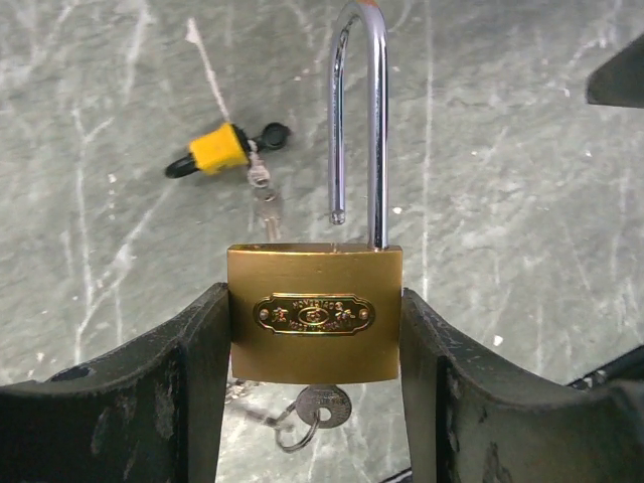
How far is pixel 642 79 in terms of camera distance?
0.569ft

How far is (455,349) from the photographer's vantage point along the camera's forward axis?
9.0cm

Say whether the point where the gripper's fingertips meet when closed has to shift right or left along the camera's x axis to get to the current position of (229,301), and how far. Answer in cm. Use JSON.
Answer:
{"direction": "left", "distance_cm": 2.8}

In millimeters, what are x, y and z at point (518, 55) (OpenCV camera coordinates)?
(198, -187, 428)

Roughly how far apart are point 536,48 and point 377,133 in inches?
15.54

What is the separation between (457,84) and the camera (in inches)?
16.21

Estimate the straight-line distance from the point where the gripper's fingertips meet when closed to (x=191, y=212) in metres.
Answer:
0.24

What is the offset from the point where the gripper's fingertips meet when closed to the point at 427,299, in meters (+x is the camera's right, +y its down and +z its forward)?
(0.097, 0.035, 0.248)

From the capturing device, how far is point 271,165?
1.223 feet

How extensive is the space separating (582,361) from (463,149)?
0.25 m

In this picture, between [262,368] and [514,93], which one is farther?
[514,93]

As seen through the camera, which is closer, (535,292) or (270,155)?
(270,155)

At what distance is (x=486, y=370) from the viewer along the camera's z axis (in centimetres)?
7.8

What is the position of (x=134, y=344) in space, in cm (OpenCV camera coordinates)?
(-4.0, 2.2, 9.5)

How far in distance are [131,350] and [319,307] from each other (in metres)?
0.06

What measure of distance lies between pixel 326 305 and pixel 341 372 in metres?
0.02

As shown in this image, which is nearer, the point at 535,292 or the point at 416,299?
the point at 416,299

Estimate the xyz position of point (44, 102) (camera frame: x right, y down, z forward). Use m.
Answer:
(-0.212, -0.107, 0.339)

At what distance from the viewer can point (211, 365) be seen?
110mm

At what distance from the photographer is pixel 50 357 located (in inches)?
13.14

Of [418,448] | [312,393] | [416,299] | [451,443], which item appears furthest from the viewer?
[312,393]

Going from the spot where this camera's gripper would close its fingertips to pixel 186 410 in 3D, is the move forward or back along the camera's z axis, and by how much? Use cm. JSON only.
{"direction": "back", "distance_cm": 5.9}

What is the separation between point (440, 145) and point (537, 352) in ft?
0.74

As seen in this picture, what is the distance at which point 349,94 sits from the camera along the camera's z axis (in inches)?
15.32

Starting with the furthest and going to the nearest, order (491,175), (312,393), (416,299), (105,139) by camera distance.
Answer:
1. (491,175)
2. (105,139)
3. (312,393)
4. (416,299)

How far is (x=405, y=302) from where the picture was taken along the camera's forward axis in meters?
0.13

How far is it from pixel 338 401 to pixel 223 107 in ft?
0.94
